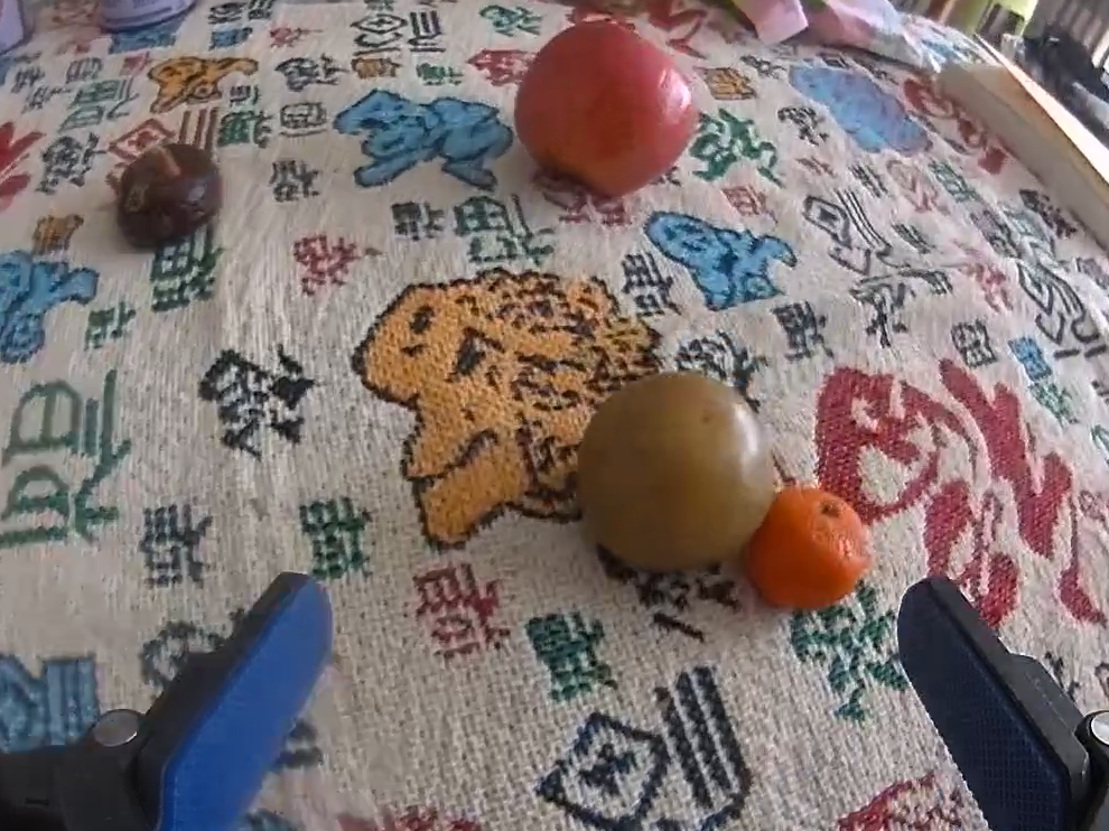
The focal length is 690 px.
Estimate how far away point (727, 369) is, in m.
0.22
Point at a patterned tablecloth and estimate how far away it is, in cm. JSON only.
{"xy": [510, 764], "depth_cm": 13.5}
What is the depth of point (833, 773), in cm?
14.8
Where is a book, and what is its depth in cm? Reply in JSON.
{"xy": [1058, 148], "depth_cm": 39.0}
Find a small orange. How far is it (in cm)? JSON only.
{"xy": [807, 548], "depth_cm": 16.1}
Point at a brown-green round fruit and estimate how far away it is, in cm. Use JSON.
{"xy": [674, 469], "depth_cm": 15.0}
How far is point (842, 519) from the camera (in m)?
0.17
